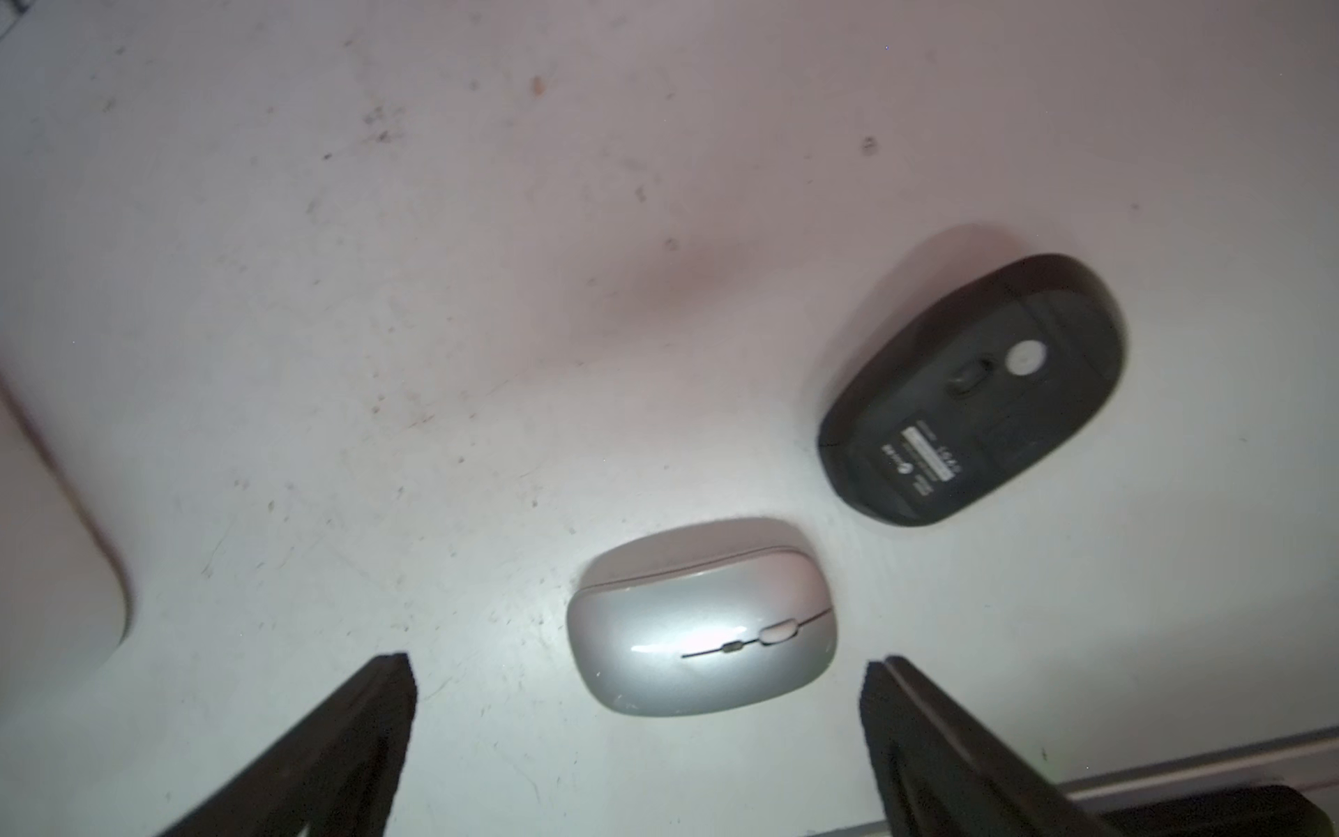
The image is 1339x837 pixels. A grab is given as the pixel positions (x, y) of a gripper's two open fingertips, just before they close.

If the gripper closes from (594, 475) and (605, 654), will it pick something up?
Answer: No

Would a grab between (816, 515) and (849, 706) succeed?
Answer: No

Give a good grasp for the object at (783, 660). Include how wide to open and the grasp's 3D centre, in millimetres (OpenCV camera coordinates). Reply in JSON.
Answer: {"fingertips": [[677, 529], [721, 722]], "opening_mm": 85, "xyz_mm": [23, 85, 202]}

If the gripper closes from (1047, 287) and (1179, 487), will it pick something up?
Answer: No

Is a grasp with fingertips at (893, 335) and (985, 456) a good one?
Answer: No

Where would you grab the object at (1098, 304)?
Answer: [[859, 300], [1018, 490]]

